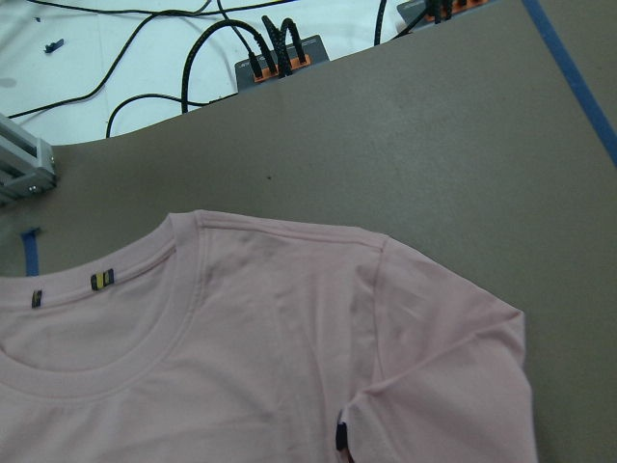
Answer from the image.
the point at 255,403 depth from viewpoint: 266 mm
estimated depth of the point at 438,260: 275 mm
camera depth of the point at 496,301: 259 mm
